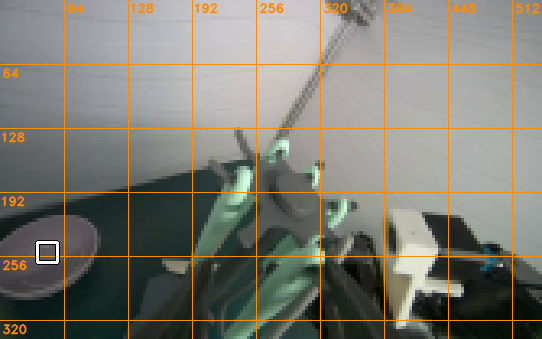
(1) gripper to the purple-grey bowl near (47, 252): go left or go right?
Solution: Left
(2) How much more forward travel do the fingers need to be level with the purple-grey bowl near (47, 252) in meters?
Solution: 0.158 m
